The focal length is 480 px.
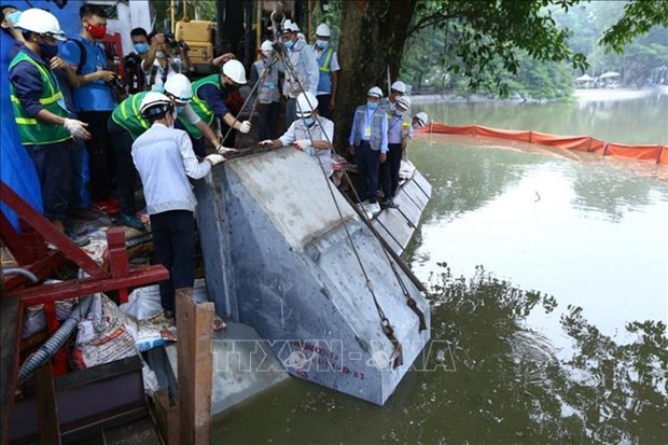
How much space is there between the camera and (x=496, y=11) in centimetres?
855

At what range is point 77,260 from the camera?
7.83 ft

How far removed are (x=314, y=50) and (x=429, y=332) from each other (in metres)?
4.47

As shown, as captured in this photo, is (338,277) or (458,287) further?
(458,287)

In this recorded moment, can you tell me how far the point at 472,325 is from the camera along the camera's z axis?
5191 millimetres

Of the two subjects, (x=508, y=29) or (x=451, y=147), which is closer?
(x=508, y=29)

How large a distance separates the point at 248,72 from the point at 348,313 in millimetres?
6108

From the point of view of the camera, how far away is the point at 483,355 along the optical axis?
465 centimetres

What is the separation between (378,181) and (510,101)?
37.9 meters

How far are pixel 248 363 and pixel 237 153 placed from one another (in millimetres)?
1791

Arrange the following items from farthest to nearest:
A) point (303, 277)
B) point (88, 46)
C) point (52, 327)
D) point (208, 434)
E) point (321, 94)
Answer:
point (321, 94) → point (88, 46) → point (303, 277) → point (52, 327) → point (208, 434)

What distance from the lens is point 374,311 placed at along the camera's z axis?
13.0 feet

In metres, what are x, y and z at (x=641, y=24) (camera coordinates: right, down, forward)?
(5.21, -3.36, 8.21)

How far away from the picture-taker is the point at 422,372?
432 cm

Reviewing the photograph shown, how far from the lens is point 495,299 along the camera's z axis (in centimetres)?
584

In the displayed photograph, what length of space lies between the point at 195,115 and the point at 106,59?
4.09ft

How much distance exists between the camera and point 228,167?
12.9 ft

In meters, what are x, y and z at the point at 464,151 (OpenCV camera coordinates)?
(4.31, -2.34, 15.96)

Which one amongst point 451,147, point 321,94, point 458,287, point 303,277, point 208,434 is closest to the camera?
point 208,434

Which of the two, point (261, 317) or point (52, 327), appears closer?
point (52, 327)

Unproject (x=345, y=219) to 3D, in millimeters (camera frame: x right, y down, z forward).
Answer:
(109, -31, 4664)

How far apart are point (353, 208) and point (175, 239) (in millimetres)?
1873

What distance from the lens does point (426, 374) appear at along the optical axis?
14.1ft
